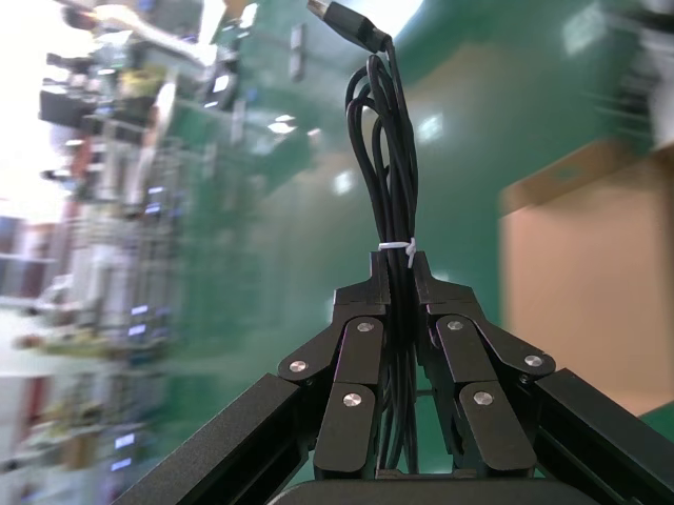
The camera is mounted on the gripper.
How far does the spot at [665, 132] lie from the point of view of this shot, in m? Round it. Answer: About 0.46 m from the camera.
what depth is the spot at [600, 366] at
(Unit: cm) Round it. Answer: 43 cm from the camera.
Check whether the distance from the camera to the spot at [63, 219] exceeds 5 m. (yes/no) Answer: No.
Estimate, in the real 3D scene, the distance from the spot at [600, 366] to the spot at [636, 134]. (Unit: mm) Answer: I get 264 mm.
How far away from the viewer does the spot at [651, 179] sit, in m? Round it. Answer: About 0.43 m from the camera.
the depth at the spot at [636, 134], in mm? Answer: About 490 mm from the camera.
